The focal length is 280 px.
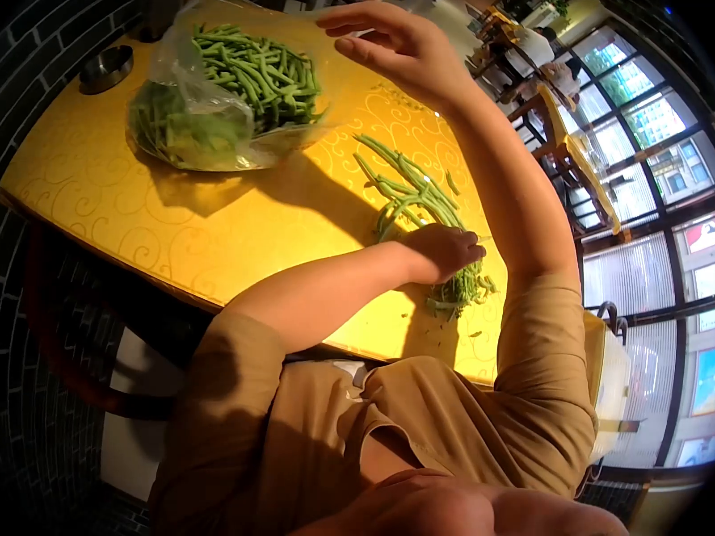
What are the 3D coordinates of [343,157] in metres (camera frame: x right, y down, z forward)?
(-0.020, -0.177, 0.413)

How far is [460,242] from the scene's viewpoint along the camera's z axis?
33.3 centimetres

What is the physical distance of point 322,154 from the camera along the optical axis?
0.401 meters

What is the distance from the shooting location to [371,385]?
0.946 feet

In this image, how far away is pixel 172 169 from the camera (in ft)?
0.967

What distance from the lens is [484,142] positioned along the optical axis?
19.4 centimetres

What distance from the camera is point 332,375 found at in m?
0.283

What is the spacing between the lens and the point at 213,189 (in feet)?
1.047

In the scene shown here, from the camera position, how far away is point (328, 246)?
0.367 m

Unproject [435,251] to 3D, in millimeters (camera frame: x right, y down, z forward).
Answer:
(99, -21, 340)

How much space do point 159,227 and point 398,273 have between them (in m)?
0.309

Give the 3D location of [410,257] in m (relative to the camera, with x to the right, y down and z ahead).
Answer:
(0.065, -0.013, 0.335)

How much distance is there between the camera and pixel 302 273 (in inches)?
11.61
